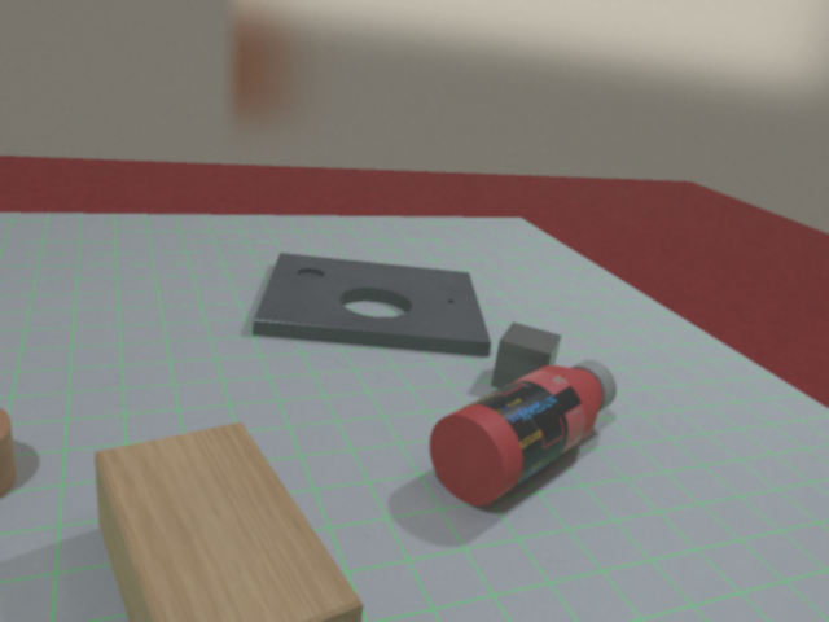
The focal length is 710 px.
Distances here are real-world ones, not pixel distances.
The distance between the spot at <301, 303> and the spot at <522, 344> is 0.161 meters.
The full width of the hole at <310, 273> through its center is 0.021 meters.
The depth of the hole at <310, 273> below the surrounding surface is 0.004 meters.
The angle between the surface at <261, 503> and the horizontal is 0 deg.
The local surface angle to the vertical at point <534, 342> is 89 deg.
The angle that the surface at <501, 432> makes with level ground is 32 deg.
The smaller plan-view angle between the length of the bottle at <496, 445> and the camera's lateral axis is 47 deg.
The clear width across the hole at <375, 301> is 0.053 meters.
